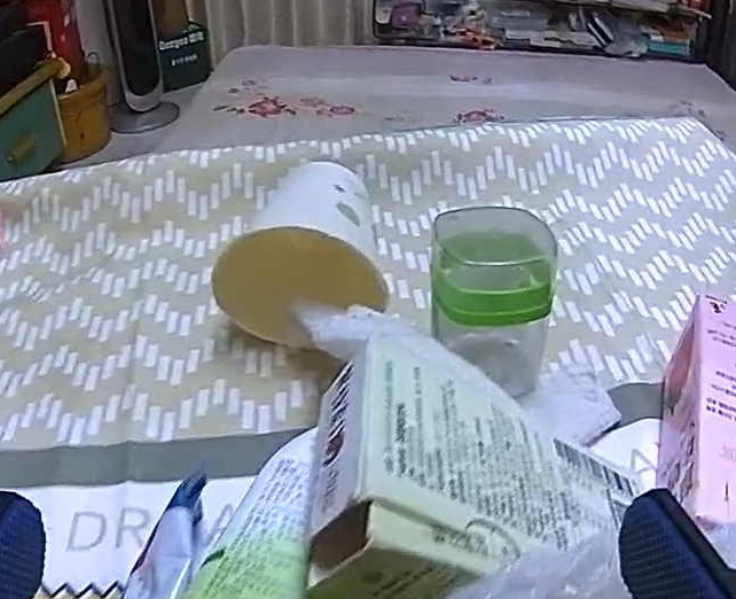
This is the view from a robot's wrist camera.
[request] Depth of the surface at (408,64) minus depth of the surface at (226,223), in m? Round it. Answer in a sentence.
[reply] The front-to-back separation from the surface at (226,223) back to the surface at (408,64) is 1.82 m.
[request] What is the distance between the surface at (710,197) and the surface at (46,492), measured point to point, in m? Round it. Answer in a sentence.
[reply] In the real scene, the surface at (710,197) and the surface at (46,492) are separated by 0.44 m, point to point.
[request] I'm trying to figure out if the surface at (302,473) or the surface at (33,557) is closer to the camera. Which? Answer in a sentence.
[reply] Of the surface at (33,557) and the surface at (302,473), the one nearer the lens is the surface at (33,557).
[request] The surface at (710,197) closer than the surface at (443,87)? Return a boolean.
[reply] true
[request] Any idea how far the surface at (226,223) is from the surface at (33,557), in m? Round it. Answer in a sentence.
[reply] The actual distance between the surface at (226,223) and the surface at (33,557) is close to 0.35 m.
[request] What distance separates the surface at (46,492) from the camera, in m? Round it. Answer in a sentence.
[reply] Looking through the camera, the surface at (46,492) is about 0.27 m away.
